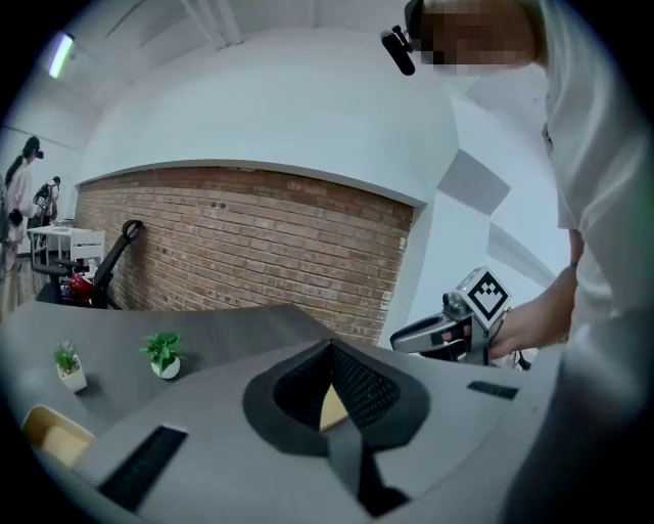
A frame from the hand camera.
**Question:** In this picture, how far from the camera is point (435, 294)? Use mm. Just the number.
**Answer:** 625

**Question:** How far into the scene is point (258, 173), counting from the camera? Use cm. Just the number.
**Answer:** 75.5

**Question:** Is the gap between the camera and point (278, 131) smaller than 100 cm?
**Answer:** Yep

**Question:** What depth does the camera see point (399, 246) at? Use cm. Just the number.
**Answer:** 80.4

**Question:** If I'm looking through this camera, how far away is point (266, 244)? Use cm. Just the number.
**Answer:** 79.1

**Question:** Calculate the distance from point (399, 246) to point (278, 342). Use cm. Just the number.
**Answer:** 74.4

